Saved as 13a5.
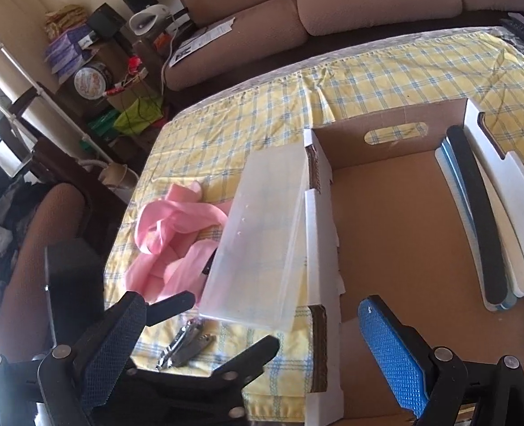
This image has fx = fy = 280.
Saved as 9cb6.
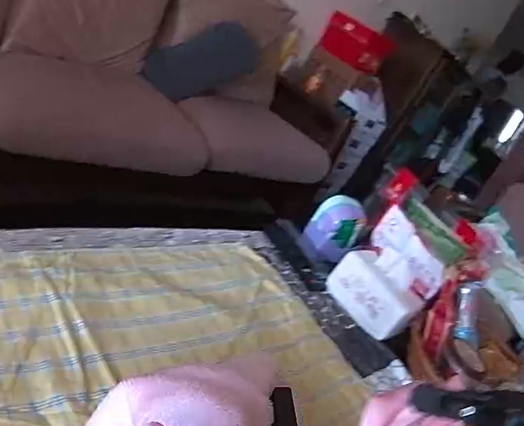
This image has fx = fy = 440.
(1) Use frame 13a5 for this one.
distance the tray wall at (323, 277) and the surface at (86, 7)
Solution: 215 centimeters
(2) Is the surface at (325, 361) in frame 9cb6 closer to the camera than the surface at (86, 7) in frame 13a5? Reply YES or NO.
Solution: YES
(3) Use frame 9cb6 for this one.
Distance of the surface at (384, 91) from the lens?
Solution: 254 centimeters
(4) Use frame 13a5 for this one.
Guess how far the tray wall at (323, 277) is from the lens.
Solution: 17 centimeters
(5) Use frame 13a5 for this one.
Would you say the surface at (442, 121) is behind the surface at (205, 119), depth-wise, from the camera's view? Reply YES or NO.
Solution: NO
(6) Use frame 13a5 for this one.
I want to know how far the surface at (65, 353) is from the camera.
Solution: 6 centimeters
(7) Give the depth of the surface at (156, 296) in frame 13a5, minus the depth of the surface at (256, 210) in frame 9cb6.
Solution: -133 centimeters
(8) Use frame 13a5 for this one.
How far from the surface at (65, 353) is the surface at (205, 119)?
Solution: 49 centimeters
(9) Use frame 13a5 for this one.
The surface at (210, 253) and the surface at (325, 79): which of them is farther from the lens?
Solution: the surface at (325, 79)
